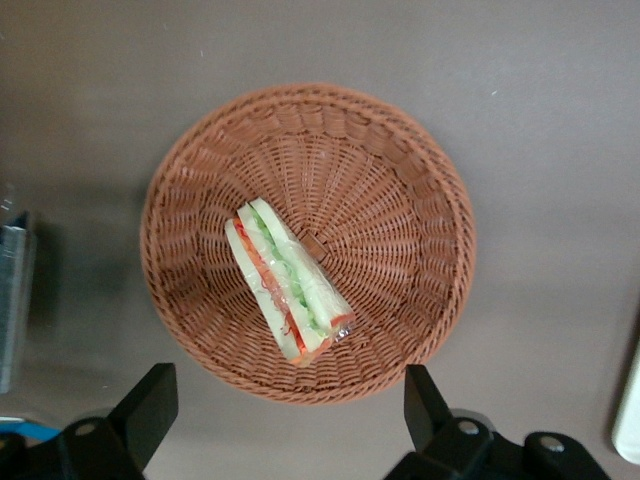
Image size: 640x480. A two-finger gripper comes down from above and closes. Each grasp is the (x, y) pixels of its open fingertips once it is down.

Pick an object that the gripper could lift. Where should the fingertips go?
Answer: [[255, 333], [339, 273]]

